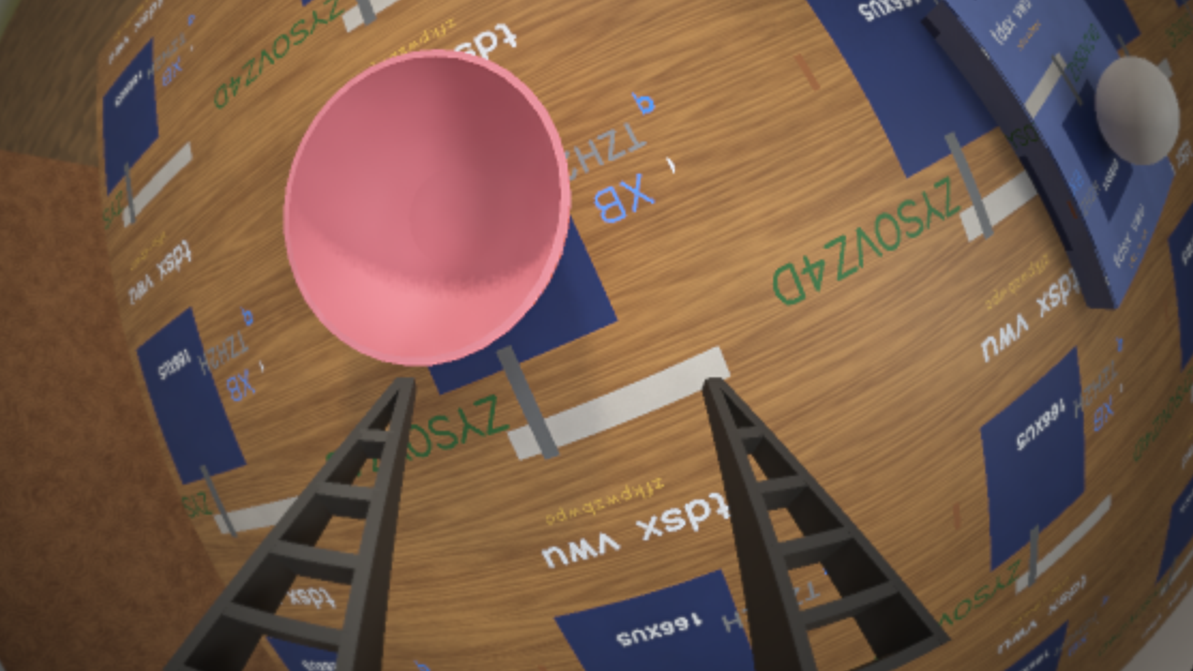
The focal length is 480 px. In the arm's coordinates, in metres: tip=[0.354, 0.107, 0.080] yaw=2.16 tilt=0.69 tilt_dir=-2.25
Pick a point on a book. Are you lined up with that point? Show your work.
Book: pixel (1031, 114)
Going straight down, the gripper lands at: (596, 337)
Error right in the picture ≈ 0.224 m
Error up in the picture ≈ 0.108 m
Picture right, in the arm's axes = (cos(yaw), sin(yaw)) = (cos(2.16), sin(2.16)) = (-0.556, 0.831)
Picture up, in the arm's axes = (-sin(yaw), cos(yaw)) = (-0.831, -0.556)
Move = error right · picture right + error up · picture up = 0.224 · (-0.556, 0.831) + 0.108 · (-0.831, -0.556) = (-0.214, 0.126) m
New position = tip + move = (0.354, 0.107) + (-0.214, 0.126) = (0.140, 0.233) m
Length of the move = √((-0.214)² + 0.126²) = 0.248 m
Lined up (within 0.02 m)? 0.248 ≥ 0.02, so no
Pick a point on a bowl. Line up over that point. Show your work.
Bowl: pixel (427, 206)
Going straight down, the gripper lands at: (596, 337)
Error right in the picture ≈ -0.078 m
Error up in the picture ≈ 0.057 m
Picture right, in the arm's axes = (cos(yaw), sin(yaw)) = (cos(2.16), sin(2.16)) = (-0.556, 0.831)
Picture up, in the arm's axes = (-sin(yaw), cos(yaw)) = (-0.831, -0.556)
Move = error right · picture right + error up · picture up = -0.078 · (-0.556, 0.831) + 0.057 · (-0.831, -0.556) = (-0.004, -0.097) m
New position = tip + move = (0.354, 0.107) + (-0.004, -0.097) = (0.350, 0.010) m
Length of the move = √((-0.004)² + (-0.097)²) = 0.097 m
Lined up before moving (within 0.02 m)? 0.097 ≥ 0.02, so no
